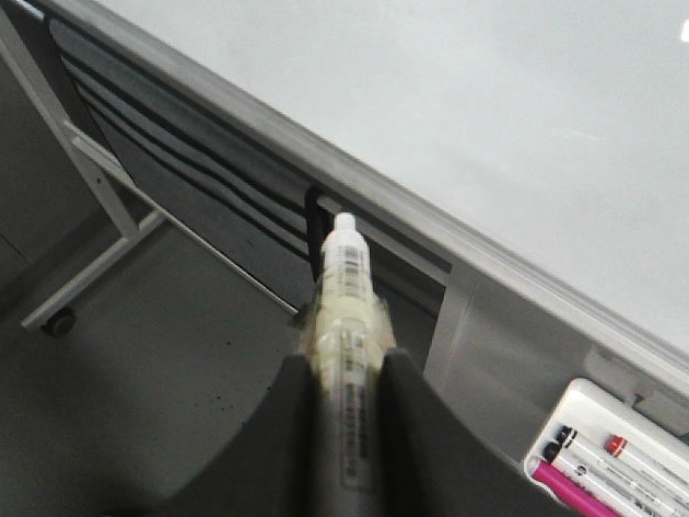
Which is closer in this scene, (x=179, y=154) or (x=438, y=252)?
(x=438, y=252)

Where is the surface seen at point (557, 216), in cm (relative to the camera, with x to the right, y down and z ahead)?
(10.7, -2.1, 27.0)

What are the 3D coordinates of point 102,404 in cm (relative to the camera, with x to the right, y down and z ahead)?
(-49.6, 29.8, 111.5)

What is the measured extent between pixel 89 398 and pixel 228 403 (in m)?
0.291

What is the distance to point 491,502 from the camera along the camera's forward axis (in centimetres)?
6.5

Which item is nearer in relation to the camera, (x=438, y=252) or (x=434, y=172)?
(x=434, y=172)

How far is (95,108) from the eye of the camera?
656mm

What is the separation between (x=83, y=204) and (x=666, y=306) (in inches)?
46.12

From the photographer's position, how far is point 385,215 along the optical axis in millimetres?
332

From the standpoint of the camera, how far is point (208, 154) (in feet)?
1.728

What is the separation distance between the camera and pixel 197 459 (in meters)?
1.046

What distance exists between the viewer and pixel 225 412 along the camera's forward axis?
109.0cm

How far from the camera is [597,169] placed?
253mm

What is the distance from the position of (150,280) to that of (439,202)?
1.068m

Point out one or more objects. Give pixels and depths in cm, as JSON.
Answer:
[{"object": "white marker", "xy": [346, 283], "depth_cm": 13.4}]

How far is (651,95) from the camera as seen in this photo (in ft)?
0.760

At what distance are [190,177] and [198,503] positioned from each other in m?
0.570

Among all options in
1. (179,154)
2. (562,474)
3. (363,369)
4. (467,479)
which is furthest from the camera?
(179,154)
